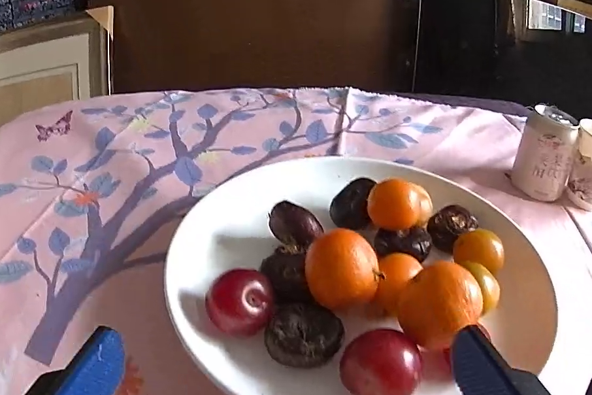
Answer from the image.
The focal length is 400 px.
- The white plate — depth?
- 28.1 cm
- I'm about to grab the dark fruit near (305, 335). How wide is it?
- 4.1 cm
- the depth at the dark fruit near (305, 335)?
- 19.8 cm
